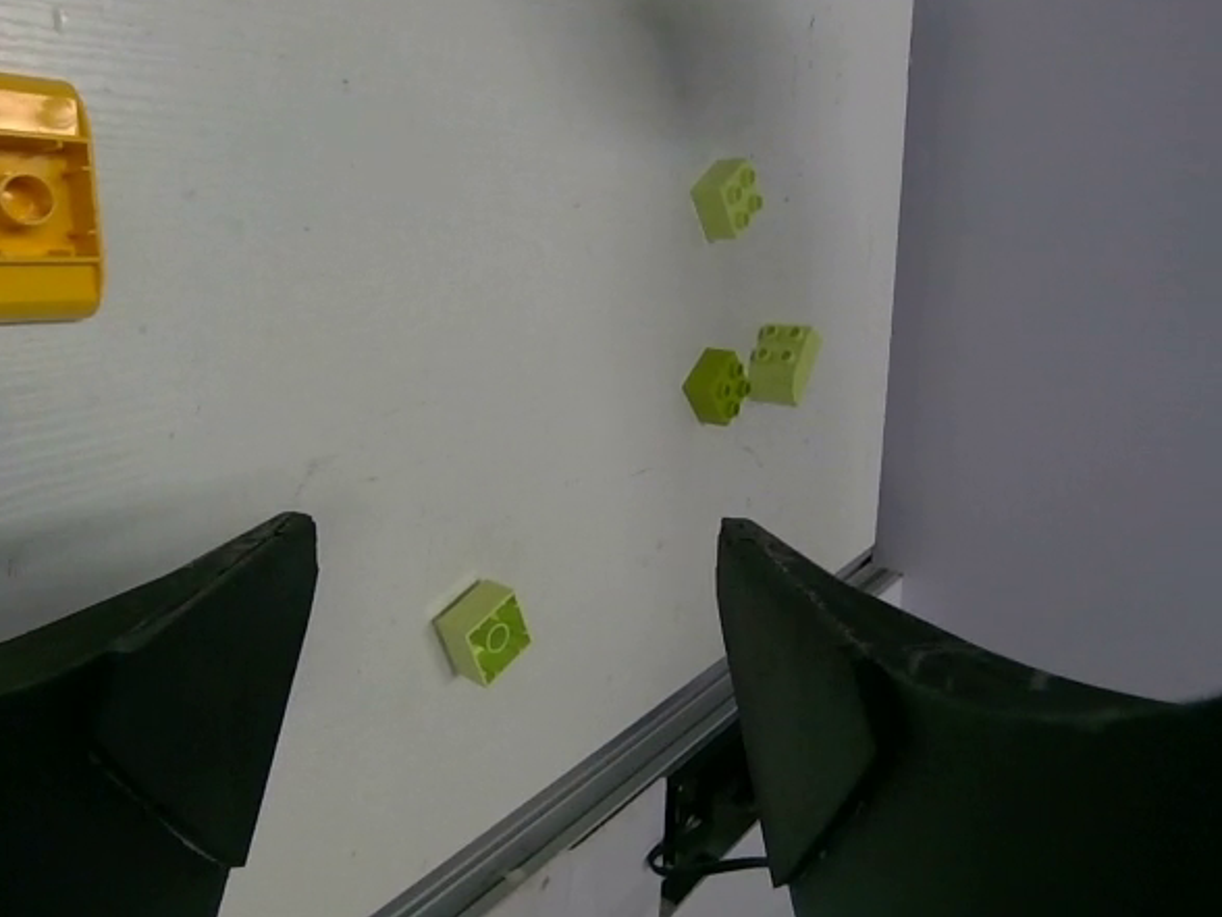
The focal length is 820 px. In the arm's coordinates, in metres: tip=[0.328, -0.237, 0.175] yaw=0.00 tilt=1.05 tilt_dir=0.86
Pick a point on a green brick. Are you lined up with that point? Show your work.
Green brick: pixel (481, 631)
Where the gripper would land, going straight down: (144, 439)
Offset right in the picture: about 0.128 m
Offset up in the picture: about -0.098 m
Picture right, in the arm's axes = (cos(yaw), sin(yaw)) = (cos(0.00), sin(0.00)) = (1.000, 0.000)
Picture up, in the arm's axes = (-sin(yaw), cos(yaw)) = (0.000, 1.000)
Move = offset right * picture right + offset up * picture up = 0.128 * (1.000, 0.000) + (-0.098) * (0.000, 1.000) = (0.128, -0.098) m
Target = tip + move = (0.328, -0.237) + (0.128, -0.098) = (0.456, -0.335) m
Length of the move = sqrt(0.128^2 + (-0.098)^2) = 0.161 m
Lined up (within 0.02 m)? 0.161 >= 0.02, so no
